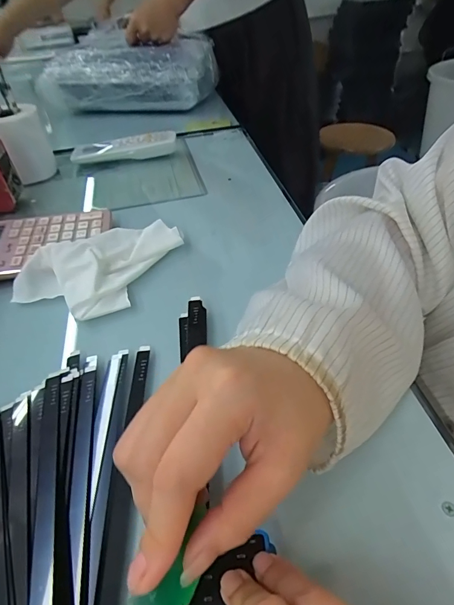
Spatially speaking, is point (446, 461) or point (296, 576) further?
point (446, 461)

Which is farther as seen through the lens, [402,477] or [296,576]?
[402,477]

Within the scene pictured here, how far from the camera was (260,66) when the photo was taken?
0.82m

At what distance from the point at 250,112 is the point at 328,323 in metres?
0.78

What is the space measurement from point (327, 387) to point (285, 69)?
2.827 feet

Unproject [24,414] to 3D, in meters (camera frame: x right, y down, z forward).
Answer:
(-0.141, 0.078, 0.272)

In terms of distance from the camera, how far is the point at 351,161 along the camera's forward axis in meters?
1.38

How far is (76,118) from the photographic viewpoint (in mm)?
835

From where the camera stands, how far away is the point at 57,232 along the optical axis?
1.423ft

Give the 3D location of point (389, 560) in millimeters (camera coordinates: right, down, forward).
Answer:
(132, 210, 317)

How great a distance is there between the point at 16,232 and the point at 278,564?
0.42m

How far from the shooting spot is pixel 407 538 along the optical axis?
322 millimetres

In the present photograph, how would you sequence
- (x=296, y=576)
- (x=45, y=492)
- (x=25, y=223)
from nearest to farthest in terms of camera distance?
(x=296, y=576)
(x=45, y=492)
(x=25, y=223)

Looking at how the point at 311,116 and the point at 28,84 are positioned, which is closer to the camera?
the point at 311,116

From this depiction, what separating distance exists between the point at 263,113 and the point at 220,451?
864 millimetres

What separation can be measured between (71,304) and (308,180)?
0.96m

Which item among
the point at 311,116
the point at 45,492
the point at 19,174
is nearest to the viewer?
the point at 45,492

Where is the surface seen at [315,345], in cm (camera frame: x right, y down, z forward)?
(4.4, 2.2, 19.6)

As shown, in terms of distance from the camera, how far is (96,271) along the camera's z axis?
37.6 centimetres

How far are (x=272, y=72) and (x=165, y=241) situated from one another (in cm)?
62.7

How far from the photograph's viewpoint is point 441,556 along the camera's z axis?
0.31 meters

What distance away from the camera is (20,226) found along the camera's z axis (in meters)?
0.44

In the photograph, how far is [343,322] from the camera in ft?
0.68
